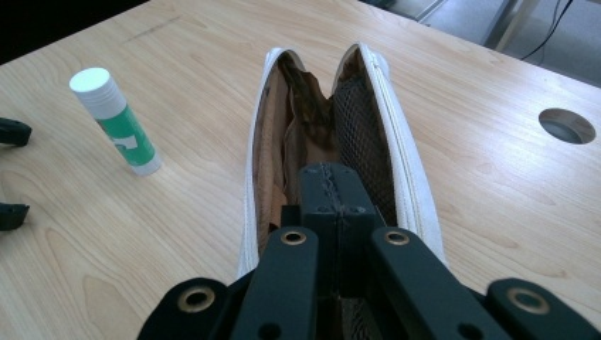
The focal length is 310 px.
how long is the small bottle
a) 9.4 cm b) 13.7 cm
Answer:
a
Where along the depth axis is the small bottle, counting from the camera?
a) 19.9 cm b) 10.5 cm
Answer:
a
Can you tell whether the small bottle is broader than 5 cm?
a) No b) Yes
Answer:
a
